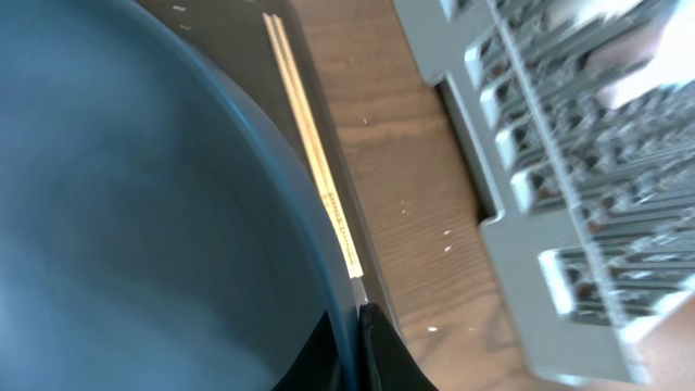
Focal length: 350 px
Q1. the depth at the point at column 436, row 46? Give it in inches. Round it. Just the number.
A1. 13

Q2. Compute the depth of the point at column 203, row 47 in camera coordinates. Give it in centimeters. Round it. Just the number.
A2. 29

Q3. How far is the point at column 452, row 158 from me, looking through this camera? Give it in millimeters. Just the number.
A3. 363

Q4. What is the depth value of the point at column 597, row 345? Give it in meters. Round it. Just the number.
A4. 0.28

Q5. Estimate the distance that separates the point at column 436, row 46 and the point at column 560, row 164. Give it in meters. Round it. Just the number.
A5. 0.16

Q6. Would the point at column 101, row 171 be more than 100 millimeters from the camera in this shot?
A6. yes

